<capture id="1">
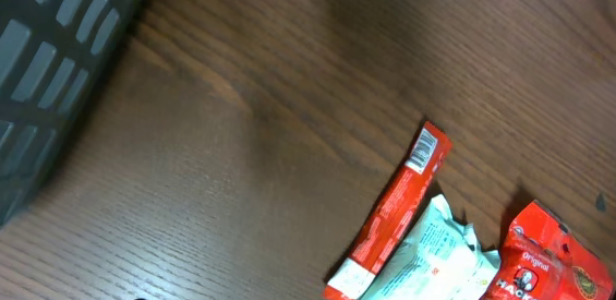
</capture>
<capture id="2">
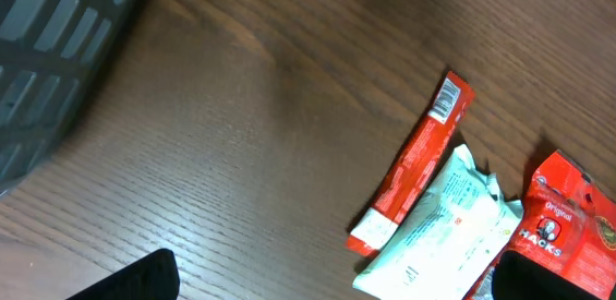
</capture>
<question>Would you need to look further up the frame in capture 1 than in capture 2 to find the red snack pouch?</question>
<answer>no</answer>
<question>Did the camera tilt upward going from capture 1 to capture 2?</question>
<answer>no</answer>
